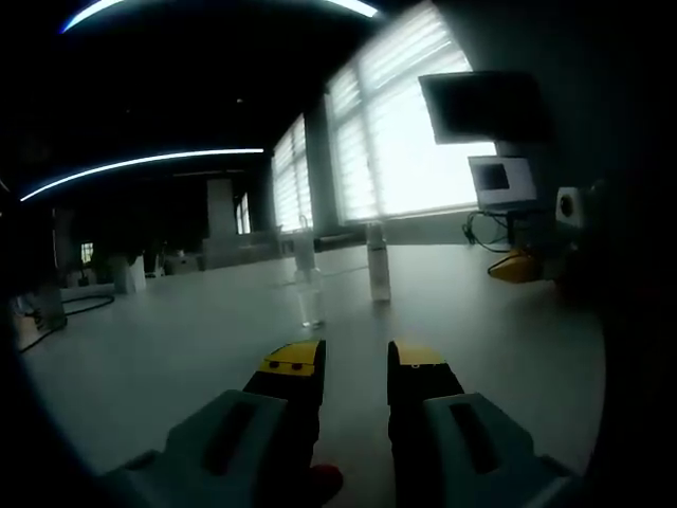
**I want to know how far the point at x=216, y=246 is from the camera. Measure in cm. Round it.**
The camera is 104cm from the point at x=216, y=246.

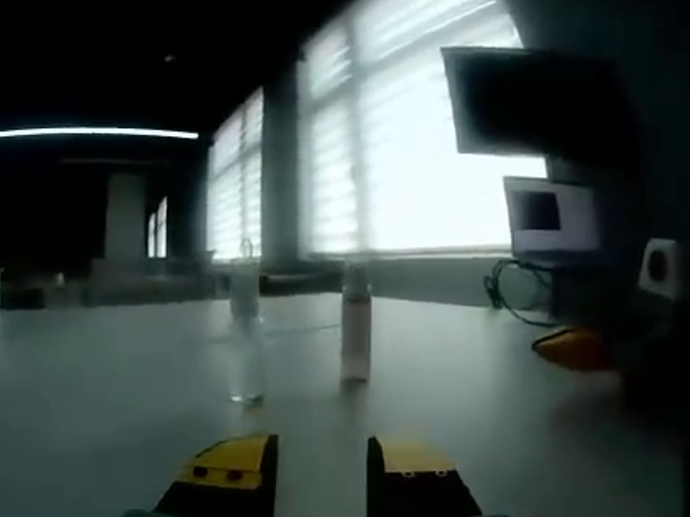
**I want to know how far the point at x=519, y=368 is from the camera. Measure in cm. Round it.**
The camera is 33cm from the point at x=519, y=368.

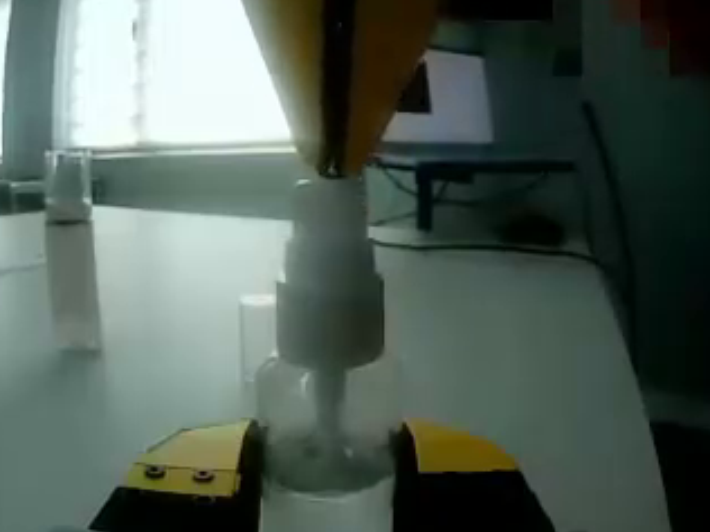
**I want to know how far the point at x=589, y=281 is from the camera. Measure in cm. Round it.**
The camera is 45cm from the point at x=589, y=281.

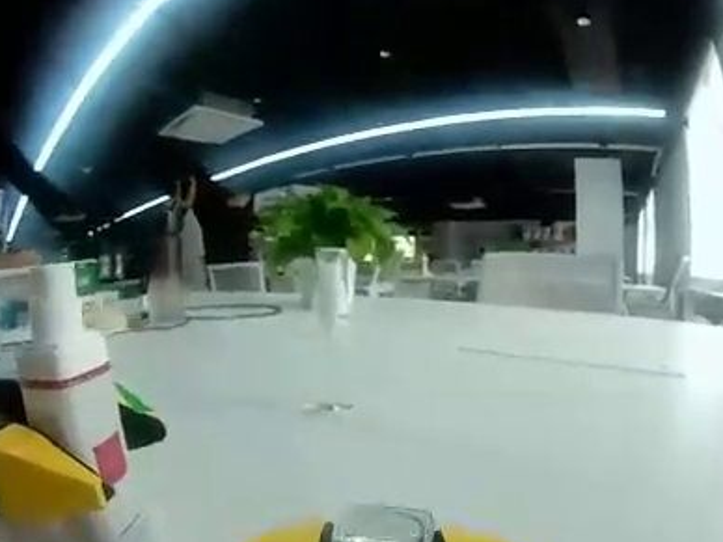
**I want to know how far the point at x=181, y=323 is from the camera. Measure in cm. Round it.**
The camera is 76cm from the point at x=181, y=323.

